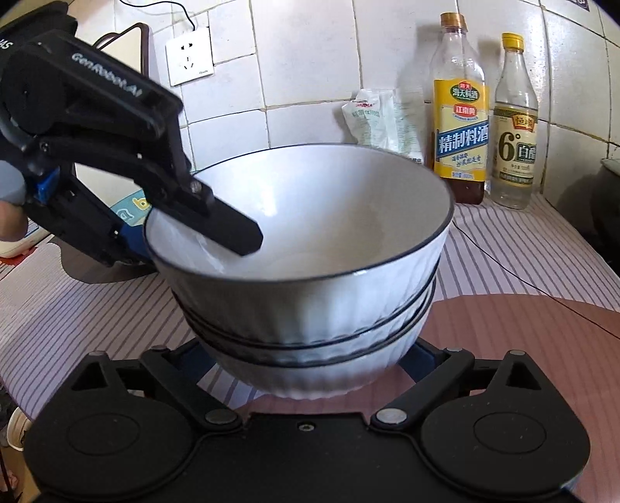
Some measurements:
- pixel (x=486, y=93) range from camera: 0.250m
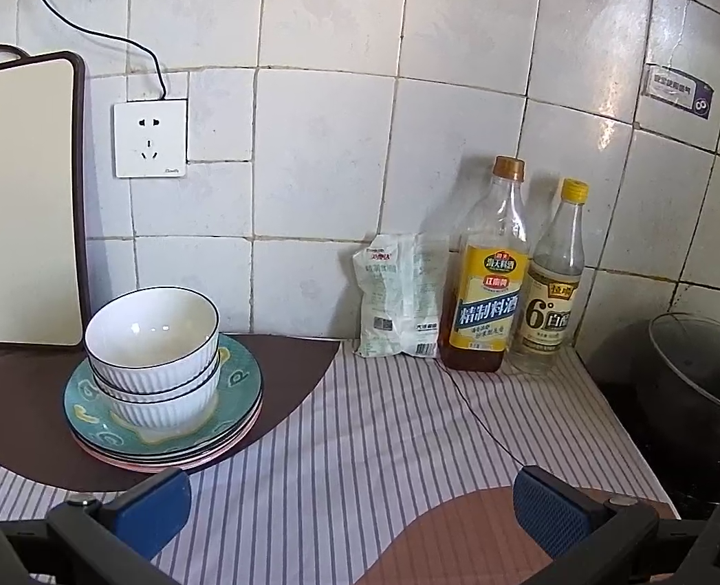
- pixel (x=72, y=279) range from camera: 0.539m
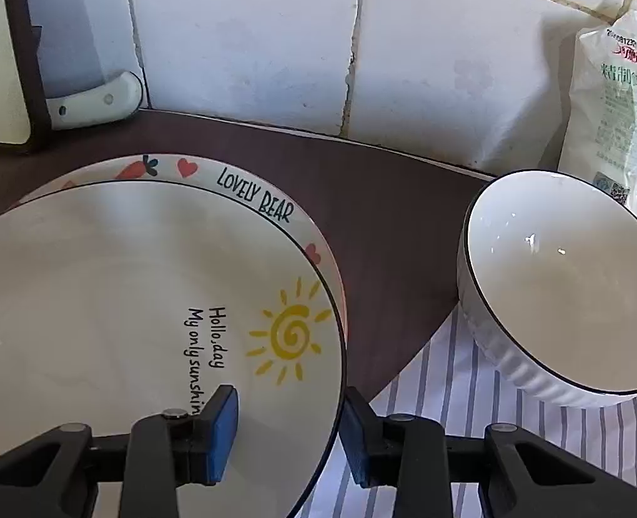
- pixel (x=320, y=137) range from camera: 0.301m
